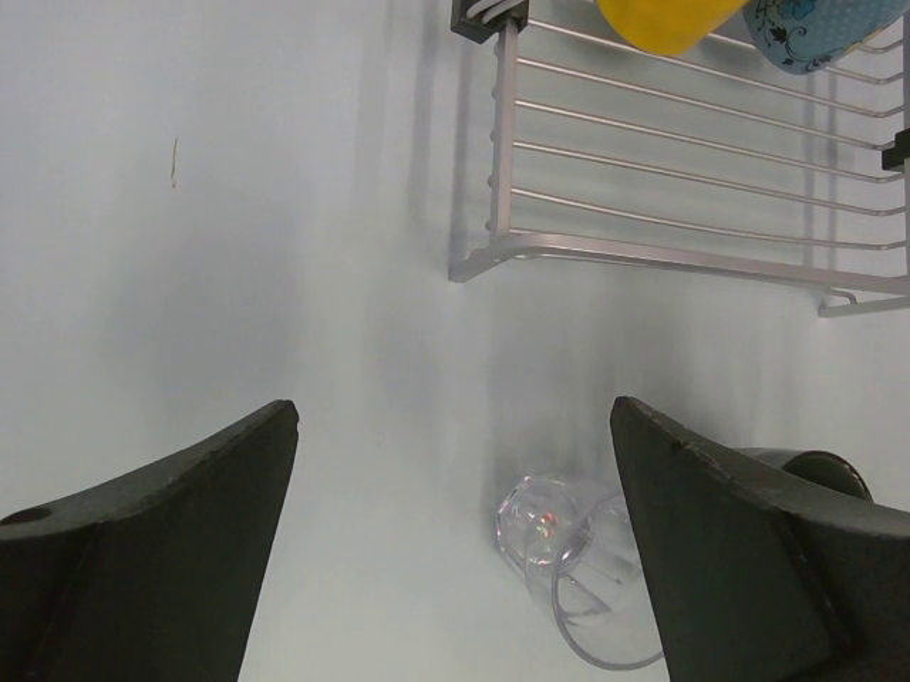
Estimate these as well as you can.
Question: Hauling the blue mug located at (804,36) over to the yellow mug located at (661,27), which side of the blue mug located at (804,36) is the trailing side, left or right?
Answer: Right

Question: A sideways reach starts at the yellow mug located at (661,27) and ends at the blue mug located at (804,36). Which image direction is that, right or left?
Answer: Right

